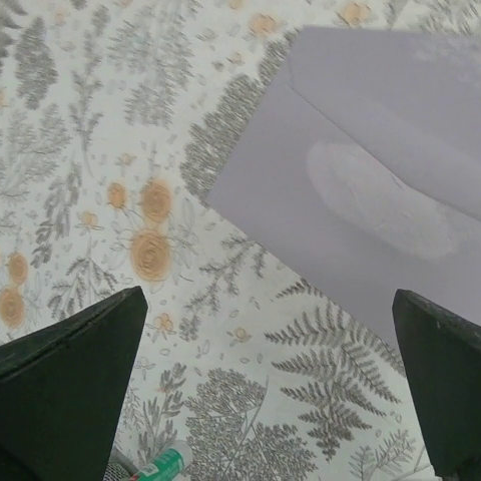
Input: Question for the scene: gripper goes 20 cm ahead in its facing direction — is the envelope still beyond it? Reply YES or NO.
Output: NO
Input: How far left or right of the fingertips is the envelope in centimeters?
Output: Right 8.5 cm
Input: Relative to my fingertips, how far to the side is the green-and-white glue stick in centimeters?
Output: Left 6.9 cm
